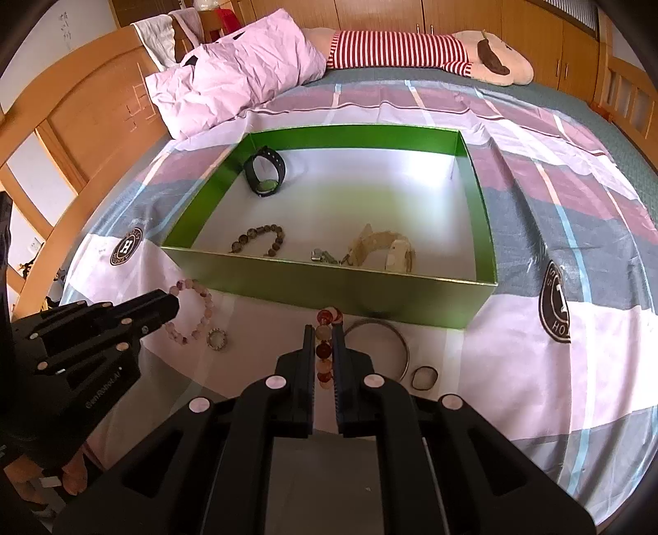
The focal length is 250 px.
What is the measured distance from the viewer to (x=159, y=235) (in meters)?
0.33

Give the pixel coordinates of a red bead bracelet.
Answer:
[325, 350]

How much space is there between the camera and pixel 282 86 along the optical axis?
58.6cm

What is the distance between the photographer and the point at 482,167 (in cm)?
29.0

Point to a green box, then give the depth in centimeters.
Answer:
(329, 284), 17.4 centimeters

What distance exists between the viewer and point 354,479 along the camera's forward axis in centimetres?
13.5

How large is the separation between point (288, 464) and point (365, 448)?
0.195 ft

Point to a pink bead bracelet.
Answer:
(193, 313)

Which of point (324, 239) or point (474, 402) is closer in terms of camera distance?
point (474, 402)

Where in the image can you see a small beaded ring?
[217,340]

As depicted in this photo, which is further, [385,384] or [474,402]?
[474,402]

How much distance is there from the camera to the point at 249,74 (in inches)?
20.47

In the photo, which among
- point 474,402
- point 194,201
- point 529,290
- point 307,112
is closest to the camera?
point 474,402

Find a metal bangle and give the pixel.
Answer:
[397,333]

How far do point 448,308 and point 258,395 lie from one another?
0.14 metres

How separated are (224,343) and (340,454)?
0.14 metres

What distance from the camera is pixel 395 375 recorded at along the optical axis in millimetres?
176

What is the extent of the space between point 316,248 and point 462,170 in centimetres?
17.5

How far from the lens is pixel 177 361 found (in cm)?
21.1

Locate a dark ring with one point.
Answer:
[425, 377]

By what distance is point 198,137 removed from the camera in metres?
0.54

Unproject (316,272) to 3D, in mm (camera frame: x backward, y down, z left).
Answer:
(-165, 2, 5)

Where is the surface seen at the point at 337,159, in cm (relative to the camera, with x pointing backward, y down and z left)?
(-30.8, -14.3, -1.8)
